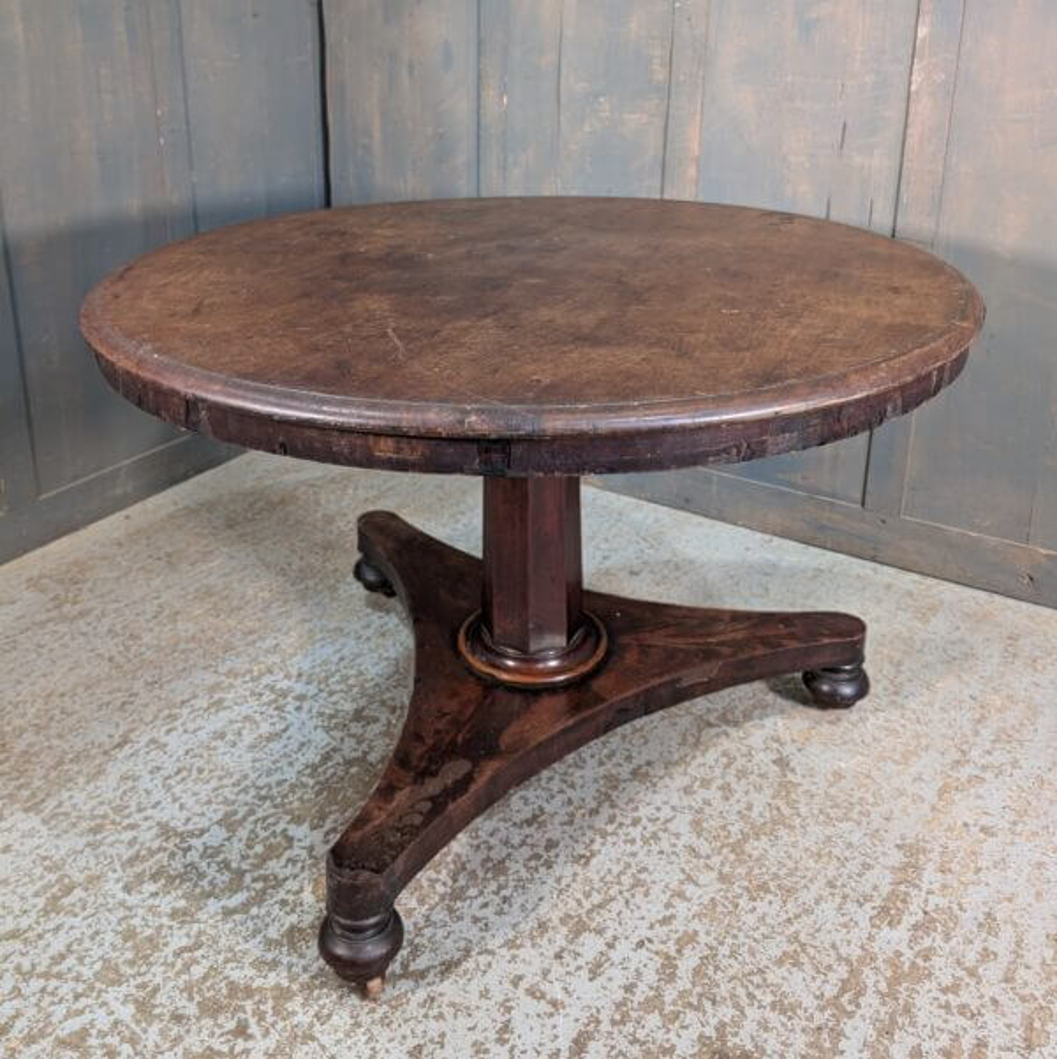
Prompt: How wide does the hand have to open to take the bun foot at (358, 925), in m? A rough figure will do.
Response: 0.1 m

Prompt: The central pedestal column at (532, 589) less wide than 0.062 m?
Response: no

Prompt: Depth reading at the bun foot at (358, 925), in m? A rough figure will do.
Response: 2.2 m

